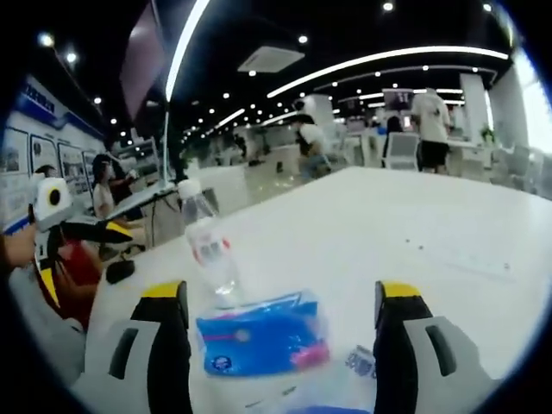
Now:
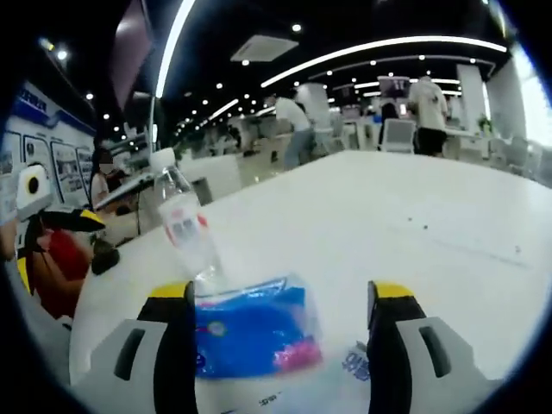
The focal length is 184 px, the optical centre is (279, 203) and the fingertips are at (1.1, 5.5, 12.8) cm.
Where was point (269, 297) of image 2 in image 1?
[285, 310]
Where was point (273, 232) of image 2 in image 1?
[286, 250]
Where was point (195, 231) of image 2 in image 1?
[220, 252]
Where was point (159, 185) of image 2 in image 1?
[186, 209]
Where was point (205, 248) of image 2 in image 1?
[228, 266]
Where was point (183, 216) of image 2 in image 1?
[210, 240]
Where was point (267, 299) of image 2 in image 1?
[284, 311]
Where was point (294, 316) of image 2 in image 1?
[308, 324]
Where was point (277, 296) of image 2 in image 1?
[293, 308]
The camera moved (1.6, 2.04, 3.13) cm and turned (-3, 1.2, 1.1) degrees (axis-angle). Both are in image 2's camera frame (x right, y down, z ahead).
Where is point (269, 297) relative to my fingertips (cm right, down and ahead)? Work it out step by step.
Same point in image 1: (285, 310)
Lens distortion: too large to triangulate
Estimated depth ≈ 13.5 cm
Right of the camera ≈ -0.8 cm
Down from the camera ≈ 7.7 cm
Offset = (right, down, depth) - fingertips = (-0.8, 7.7, 13.5) - (1.1, 5.5, 12.8) = (-1.9, 2.2, 0.7) cm
Between the fingers? no
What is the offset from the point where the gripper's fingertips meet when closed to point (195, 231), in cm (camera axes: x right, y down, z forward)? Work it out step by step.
Same point in image 1: (220, 252)
Lens distortion: too large to triangulate
Estimated depth ≈ 19.6 cm
Right of the camera ≈ -9.8 cm
Down from the camera ≈ 3.3 cm
Offset = (right, down, depth) - fingertips = (-9.8, 3.3, 19.6) - (1.1, 5.5, 12.8) = (-10.9, -2.2, 6.8) cm
Between the fingers? no
